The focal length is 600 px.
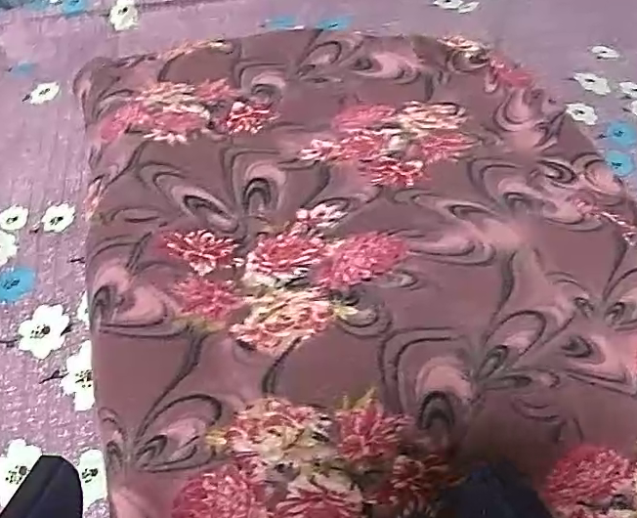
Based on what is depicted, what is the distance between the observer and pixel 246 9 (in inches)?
17.11

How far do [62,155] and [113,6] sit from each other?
0.597ft

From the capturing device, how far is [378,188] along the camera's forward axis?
0.227 metres

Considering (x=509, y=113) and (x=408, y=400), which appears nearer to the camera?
(x=408, y=400)

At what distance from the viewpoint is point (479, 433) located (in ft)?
0.561

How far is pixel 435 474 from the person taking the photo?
0.162 meters

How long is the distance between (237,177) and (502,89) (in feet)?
0.439

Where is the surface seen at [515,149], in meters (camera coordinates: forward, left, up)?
(0.249, -0.085, 0.048)

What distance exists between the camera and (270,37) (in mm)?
289

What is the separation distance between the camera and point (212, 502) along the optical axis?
0.151m

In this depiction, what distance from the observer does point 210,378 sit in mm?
173

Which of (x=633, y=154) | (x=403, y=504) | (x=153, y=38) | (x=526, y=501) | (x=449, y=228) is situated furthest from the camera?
(x=153, y=38)

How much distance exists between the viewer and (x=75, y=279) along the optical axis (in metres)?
0.242

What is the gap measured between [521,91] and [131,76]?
0.187 meters

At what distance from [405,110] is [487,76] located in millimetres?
51

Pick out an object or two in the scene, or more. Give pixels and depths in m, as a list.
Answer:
- garment (383,366): 0.181 m

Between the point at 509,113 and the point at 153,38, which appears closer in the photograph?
the point at 509,113

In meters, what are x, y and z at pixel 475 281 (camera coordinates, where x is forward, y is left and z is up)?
(0.203, -0.054, -0.007)
